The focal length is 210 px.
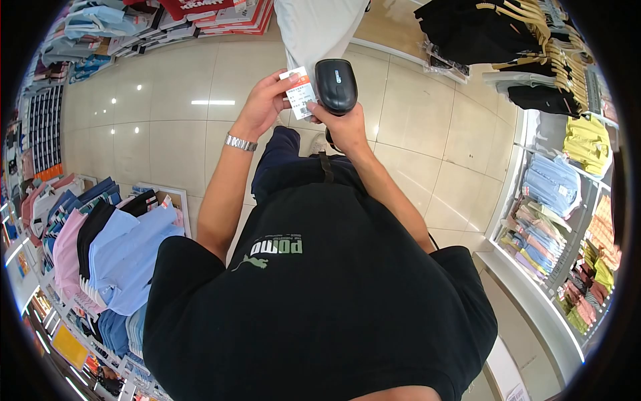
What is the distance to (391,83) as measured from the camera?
44.20 inches

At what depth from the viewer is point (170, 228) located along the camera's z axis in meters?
1.054

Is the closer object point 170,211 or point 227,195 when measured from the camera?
point 227,195

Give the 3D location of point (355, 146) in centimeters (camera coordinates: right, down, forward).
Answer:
(6.9, -8.7, 32.7)

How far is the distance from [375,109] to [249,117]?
1.126 metres

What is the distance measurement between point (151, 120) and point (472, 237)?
2.975 metres

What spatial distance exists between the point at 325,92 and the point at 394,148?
113.8 cm

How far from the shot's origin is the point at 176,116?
1.128 meters

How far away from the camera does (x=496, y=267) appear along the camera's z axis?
49.03 inches

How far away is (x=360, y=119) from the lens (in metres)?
0.319

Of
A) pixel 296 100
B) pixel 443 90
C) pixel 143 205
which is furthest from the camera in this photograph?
pixel 443 90

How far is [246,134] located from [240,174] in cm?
7.8

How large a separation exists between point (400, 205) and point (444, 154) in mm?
1283

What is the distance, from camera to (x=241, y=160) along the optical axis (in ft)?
1.145

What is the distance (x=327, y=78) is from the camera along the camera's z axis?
0.950 ft

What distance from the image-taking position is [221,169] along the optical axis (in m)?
0.336

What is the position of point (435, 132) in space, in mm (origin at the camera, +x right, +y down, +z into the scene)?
(876, -482, 1229)

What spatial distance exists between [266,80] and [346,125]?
0.162 metres

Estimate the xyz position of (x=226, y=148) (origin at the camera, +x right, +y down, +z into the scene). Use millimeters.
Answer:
(-154, -90, 330)

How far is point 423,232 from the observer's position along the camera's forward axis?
1.245ft

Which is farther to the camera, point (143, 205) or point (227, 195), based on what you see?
point (143, 205)

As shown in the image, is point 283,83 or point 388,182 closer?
point 283,83

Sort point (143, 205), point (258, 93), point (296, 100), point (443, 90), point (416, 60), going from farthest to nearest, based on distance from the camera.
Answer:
point (443, 90), point (416, 60), point (143, 205), point (296, 100), point (258, 93)
